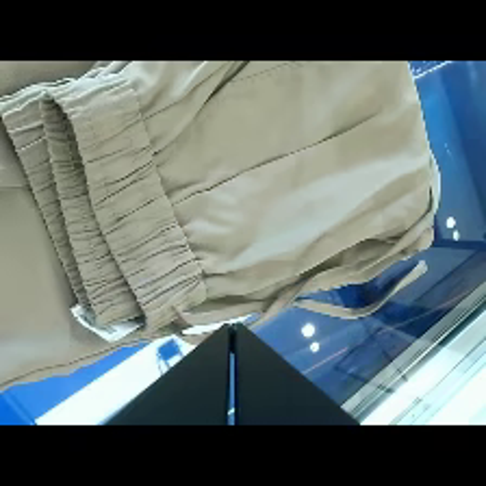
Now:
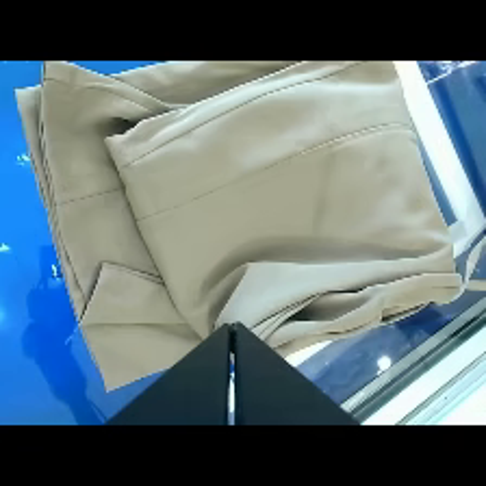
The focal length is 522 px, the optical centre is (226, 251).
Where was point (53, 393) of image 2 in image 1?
out of view
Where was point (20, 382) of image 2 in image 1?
out of view
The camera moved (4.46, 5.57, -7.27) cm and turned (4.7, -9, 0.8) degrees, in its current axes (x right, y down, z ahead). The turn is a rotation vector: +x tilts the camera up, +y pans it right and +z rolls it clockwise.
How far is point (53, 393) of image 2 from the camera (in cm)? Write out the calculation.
Match in image 1: out of view, so can't triangulate
Estimated depth ~ 44.0 cm
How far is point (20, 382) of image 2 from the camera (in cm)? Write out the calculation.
Match in image 1: out of view, so can't triangulate
Estimated depth ~ 43.4 cm
